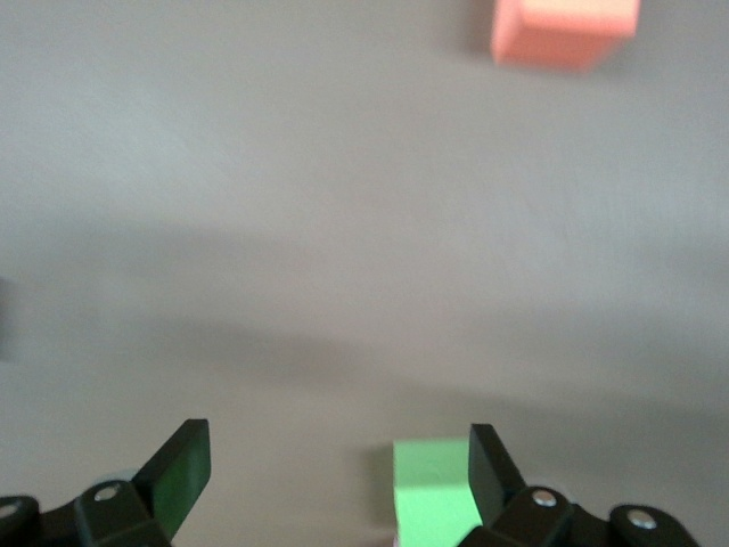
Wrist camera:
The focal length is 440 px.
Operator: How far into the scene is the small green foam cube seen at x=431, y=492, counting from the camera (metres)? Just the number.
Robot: 0.299
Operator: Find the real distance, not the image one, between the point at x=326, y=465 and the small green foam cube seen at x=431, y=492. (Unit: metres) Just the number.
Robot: 0.077
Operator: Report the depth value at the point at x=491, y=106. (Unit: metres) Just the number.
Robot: 0.289
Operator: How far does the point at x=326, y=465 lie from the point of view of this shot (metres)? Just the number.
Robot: 0.320
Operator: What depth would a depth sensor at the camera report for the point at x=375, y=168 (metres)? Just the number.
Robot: 0.296
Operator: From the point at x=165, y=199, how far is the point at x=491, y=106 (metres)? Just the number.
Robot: 0.229
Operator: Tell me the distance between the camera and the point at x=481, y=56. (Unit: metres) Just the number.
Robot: 0.286
